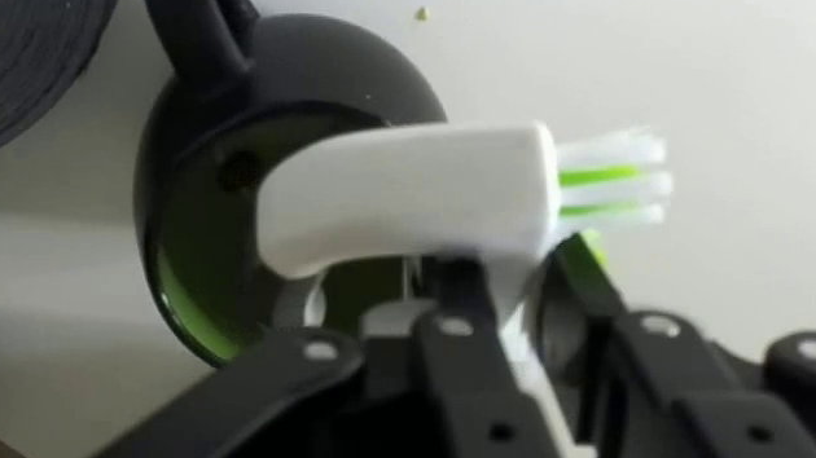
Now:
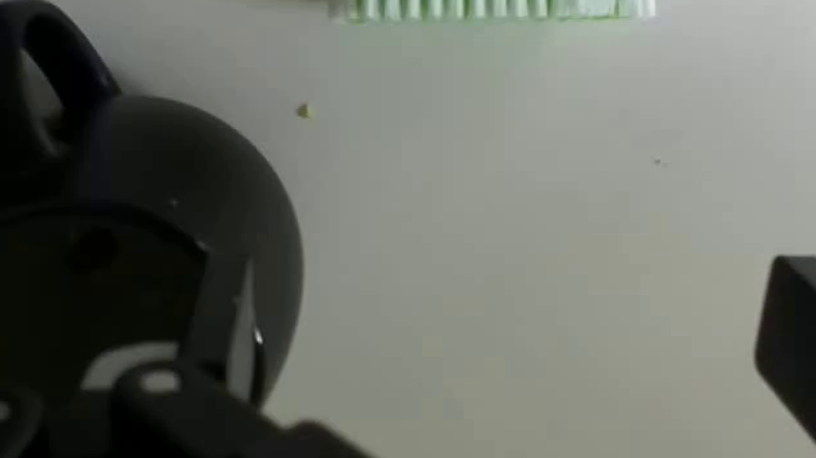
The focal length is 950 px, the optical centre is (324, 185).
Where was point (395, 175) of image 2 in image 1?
[511, 66]
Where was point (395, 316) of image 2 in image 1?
hidden
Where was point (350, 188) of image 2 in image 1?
[469, 84]
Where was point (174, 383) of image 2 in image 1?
on the gripper
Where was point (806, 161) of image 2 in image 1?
out of view
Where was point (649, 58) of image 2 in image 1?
out of view
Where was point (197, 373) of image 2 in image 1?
on the gripper
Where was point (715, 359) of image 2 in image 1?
out of view
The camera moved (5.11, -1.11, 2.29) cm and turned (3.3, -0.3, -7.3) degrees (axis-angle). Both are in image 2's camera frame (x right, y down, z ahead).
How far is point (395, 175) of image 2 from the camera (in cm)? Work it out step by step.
In image 1: (511, 66)
Lens distortion: small
With the camera's turn undone = (511, 66) rotated by (-3.3, 0.3, 7.3) degrees = (525, 146)
Parallax in x = 525 - 395 = 130 px
Pixels from centre = 525 - 324 = 201 px
Depth = (focal length * move right - pixels from centre * move ahead) / parallax = (950 * 5.11 - 201 * 2.29) / 130 = (4854.5 - 460.29) / 130 = 4394.21 / 130 = 33.8 cm
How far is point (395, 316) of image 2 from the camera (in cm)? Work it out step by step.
In image 1: hidden, so can't triangulate
Depth by eye: about 35.7 cm
